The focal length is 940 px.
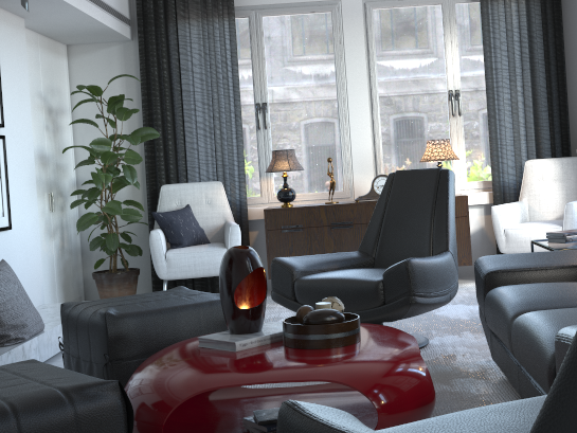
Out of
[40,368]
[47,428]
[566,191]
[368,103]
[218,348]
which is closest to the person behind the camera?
[47,428]

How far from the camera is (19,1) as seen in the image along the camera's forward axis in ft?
17.3

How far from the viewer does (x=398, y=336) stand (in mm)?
3065

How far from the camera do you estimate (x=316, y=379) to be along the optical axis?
2624 millimetres

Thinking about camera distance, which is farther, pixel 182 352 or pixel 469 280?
pixel 469 280

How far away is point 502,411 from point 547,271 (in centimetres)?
201

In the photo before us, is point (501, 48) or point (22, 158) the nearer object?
point (22, 158)

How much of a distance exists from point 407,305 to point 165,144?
3349 mm

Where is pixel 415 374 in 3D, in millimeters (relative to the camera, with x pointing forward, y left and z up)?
(2714, -368, -456)

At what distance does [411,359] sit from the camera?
279cm

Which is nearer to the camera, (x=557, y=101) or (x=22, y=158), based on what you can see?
(x=22, y=158)

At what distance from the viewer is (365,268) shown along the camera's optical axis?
4582 mm

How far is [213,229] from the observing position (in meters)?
6.67

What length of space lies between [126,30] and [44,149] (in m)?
1.06

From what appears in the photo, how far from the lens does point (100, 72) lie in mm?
6964

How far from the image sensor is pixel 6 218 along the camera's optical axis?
5289 mm

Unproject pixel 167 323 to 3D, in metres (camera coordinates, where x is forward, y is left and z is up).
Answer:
(3.64, 0.46, -0.41)

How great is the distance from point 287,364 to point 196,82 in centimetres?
434

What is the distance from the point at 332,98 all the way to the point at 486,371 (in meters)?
3.53

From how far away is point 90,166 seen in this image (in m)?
7.00

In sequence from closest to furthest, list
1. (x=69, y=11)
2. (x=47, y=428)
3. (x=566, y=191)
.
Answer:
1. (x=47, y=428)
2. (x=69, y=11)
3. (x=566, y=191)

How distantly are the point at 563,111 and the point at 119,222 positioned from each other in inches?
132

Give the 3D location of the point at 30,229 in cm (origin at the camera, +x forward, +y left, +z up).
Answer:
(570, 152, -7)
